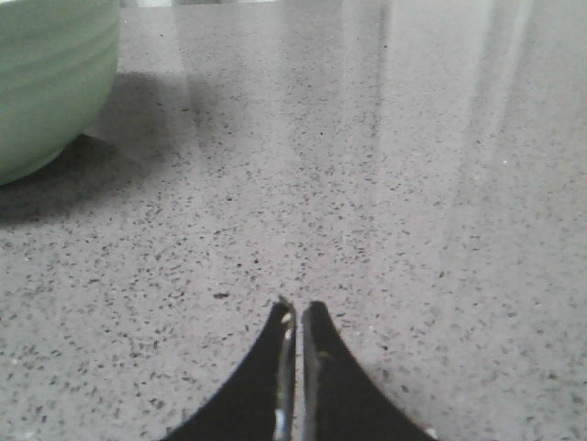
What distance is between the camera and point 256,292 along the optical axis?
178 millimetres

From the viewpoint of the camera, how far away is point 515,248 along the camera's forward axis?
194mm

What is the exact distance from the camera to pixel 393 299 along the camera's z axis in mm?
173

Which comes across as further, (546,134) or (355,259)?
(546,134)

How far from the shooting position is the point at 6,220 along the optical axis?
22.0 cm

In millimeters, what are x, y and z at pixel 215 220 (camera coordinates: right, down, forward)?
(-39, 5, 215)

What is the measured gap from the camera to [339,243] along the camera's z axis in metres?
0.200

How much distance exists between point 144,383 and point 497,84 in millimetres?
311

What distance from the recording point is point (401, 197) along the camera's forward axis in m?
0.227

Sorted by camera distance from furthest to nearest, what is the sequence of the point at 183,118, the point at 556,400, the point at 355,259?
the point at 183,118
the point at 355,259
the point at 556,400

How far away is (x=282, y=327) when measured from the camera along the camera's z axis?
9.8 cm

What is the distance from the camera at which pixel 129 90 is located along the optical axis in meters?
0.347

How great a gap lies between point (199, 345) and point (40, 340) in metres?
0.058

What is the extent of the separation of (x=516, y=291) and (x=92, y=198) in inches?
7.96

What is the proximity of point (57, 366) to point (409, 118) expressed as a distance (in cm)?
23.9

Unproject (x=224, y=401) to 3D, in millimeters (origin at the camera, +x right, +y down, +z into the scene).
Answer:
(-12, 31, 73)

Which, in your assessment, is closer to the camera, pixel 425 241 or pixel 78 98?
pixel 425 241

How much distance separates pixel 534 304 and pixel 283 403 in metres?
0.132

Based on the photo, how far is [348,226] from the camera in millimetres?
210

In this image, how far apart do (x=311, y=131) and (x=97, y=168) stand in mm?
129

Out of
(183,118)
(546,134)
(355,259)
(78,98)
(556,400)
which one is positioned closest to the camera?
(556,400)

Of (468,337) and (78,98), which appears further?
(78,98)

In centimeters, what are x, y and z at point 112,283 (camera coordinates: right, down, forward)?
(-7.5, 2.9, 18.4)
